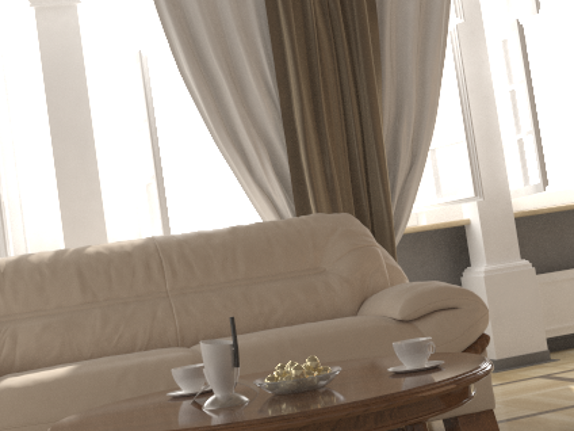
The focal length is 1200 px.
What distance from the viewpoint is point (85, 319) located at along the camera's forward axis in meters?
4.52

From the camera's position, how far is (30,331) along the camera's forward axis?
4.45m

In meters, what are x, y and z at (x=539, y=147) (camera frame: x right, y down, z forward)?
(1.31, -0.35, 6.16)

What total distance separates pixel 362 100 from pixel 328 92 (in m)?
0.17

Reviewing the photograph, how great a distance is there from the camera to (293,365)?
301cm

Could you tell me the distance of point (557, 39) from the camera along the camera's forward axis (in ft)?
23.0

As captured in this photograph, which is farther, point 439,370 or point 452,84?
point 452,84

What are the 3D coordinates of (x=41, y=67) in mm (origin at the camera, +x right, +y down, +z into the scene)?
(-1159, -704, 5744)

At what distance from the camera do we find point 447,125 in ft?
21.8

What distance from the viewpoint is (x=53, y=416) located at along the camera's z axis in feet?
12.9

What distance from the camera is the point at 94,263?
467 centimetres

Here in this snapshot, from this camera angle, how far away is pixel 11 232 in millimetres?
6110

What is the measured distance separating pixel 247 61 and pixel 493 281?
175 cm

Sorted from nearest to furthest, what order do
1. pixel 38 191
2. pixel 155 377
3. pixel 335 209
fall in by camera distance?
pixel 155 377, pixel 335 209, pixel 38 191

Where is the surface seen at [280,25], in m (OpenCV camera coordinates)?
(-0.03, -0.89, 5.61)

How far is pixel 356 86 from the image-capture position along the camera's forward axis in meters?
5.71

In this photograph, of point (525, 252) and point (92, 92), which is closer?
point (92, 92)

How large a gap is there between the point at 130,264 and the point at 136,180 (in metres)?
1.61

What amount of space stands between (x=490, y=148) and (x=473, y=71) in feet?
1.38

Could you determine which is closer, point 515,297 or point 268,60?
point 268,60

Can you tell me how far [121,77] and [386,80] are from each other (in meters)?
1.43

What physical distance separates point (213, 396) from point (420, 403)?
527 millimetres

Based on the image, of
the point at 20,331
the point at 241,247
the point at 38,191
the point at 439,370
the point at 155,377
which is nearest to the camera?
the point at 439,370
